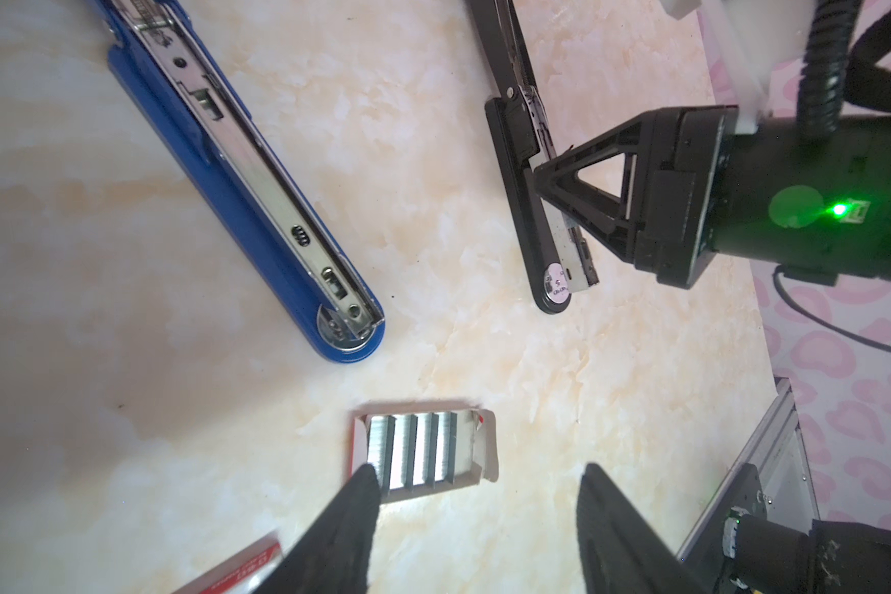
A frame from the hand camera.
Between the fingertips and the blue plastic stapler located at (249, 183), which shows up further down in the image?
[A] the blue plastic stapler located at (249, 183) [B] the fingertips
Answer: [B]
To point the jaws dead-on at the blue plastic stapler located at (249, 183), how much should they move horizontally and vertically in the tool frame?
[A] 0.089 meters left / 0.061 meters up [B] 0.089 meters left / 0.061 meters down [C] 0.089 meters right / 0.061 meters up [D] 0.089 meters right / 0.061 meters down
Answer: [A]
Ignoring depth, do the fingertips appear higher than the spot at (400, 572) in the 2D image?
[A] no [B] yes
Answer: [B]
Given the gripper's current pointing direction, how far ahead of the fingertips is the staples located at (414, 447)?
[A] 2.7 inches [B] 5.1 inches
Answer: [A]
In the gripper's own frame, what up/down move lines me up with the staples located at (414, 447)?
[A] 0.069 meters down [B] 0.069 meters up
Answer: [A]
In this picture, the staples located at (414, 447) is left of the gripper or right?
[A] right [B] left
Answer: [B]
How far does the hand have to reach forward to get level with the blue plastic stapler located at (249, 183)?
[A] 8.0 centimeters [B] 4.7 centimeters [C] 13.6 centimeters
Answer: [A]
